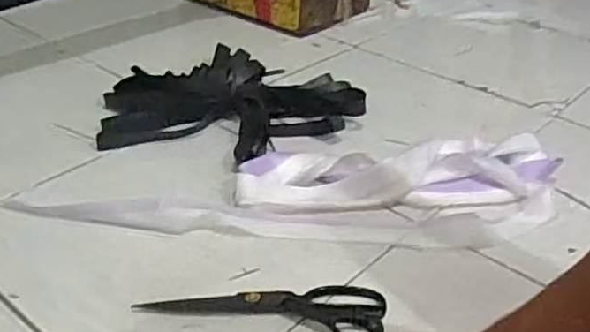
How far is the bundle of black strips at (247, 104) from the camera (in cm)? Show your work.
Edges: (113, 85), (364, 115)
Actual size ≈ 37.2 cm
Apparent size = √((364 − 113)² + (115 − 85)²) = 253 px
Focal length ≈ 650 px
Distance from the camera = focal length × actual size ÷ apparent size = 650 × 37.2 ÷ 253 = 95.6 cm
